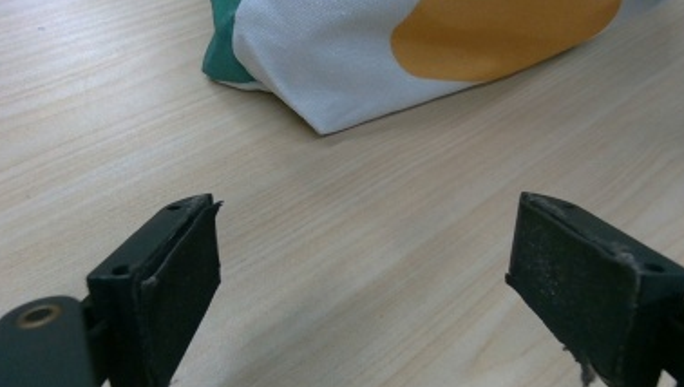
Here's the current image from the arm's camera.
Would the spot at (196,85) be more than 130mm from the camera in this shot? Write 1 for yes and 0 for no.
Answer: 1
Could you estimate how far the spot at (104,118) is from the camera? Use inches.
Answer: About 6.8in.
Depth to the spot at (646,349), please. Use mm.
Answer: About 66mm.
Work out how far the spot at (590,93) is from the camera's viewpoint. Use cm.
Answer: About 21.3cm.
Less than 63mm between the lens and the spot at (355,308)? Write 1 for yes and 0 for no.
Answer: 0
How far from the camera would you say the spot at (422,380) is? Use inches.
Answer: About 4.9in.
